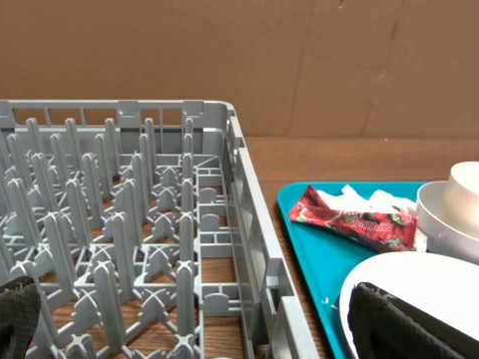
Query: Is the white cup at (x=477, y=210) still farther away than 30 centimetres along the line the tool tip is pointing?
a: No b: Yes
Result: a: No
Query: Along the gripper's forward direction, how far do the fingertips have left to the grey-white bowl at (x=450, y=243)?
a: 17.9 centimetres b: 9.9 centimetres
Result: a: 17.9 centimetres
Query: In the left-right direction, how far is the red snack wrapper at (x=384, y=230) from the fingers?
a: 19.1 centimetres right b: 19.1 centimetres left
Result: a: 19.1 centimetres right
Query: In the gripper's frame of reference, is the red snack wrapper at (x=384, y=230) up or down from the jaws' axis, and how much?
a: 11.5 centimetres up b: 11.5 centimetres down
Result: b: 11.5 centimetres down
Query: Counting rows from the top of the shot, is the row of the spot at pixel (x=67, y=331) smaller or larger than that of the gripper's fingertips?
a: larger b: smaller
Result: a: larger
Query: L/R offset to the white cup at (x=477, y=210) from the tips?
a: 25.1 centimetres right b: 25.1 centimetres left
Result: a: 25.1 centimetres right
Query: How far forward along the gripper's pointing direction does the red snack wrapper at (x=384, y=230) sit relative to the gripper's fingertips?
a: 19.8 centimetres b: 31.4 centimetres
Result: a: 19.8 centimetres
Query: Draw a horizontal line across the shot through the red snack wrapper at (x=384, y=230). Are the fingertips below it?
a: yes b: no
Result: a: yes
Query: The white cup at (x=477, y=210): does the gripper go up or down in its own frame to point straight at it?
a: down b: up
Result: a: down
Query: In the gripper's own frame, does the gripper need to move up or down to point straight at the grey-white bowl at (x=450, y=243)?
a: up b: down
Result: b: down
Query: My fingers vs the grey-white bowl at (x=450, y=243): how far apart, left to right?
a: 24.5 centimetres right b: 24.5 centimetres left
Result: a: 24.5 centimetres right
